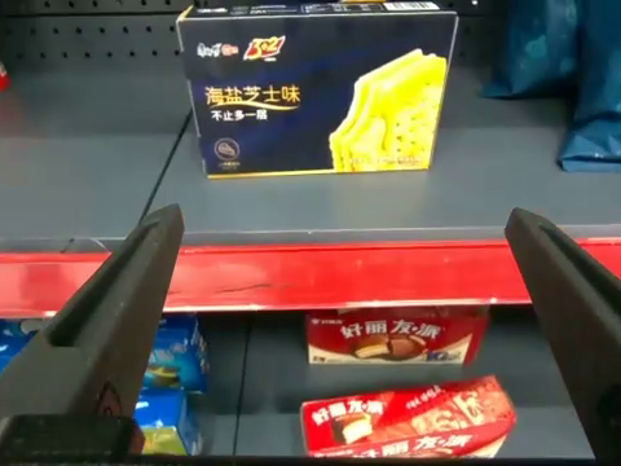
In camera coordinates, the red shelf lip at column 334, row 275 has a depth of 26.7 centimetres.
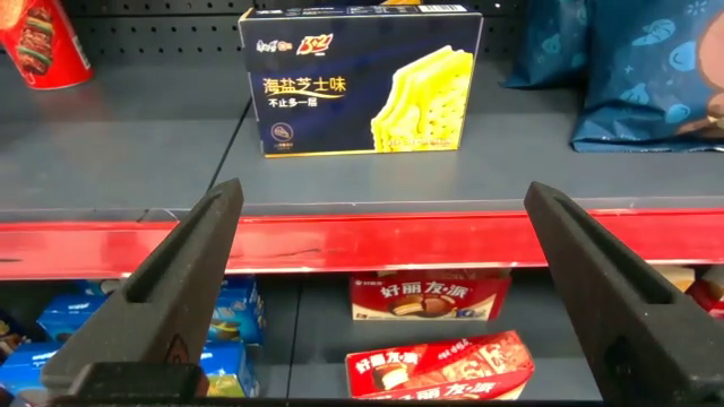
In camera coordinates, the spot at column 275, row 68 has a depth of 26.7 centimetres.
